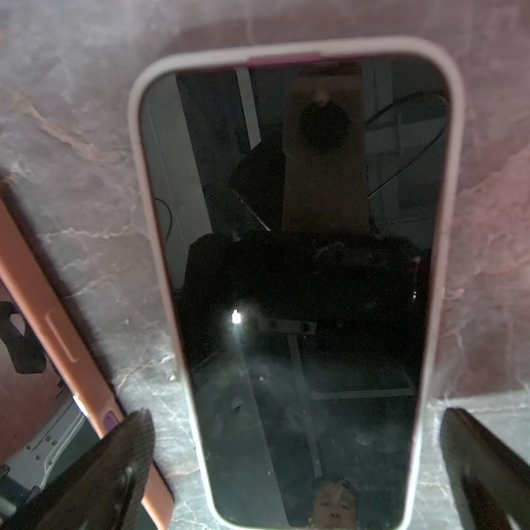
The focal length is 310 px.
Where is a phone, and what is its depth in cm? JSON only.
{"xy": [275, 279], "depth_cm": 8.3}
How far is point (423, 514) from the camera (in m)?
0.122
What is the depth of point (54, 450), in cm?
11.0
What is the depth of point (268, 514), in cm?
11.4
